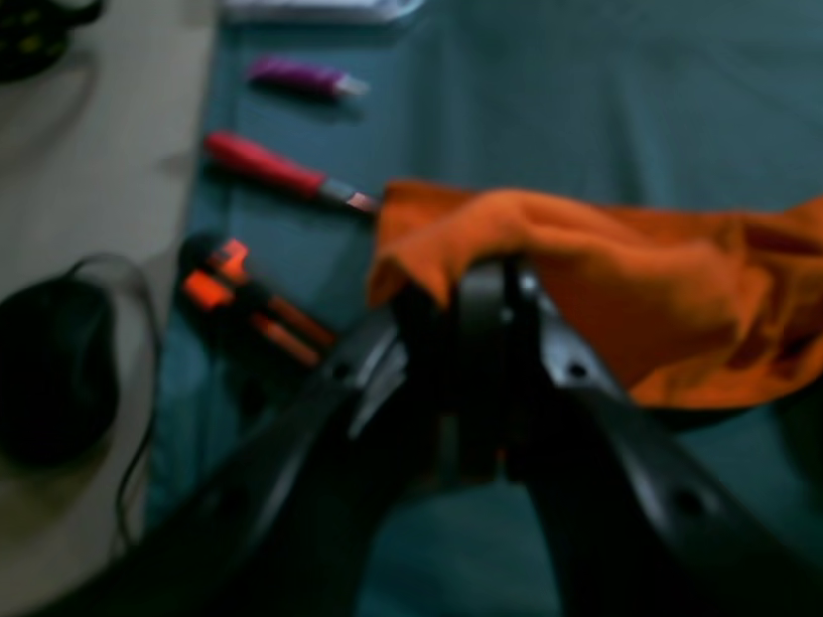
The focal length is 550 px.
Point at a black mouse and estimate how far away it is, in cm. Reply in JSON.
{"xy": [46, 354], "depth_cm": 27.9}
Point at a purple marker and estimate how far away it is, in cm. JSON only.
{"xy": [280, 72], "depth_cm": 38.7}
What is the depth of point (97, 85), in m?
0.39
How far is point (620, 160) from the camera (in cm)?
38.6
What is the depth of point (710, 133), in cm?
39.9
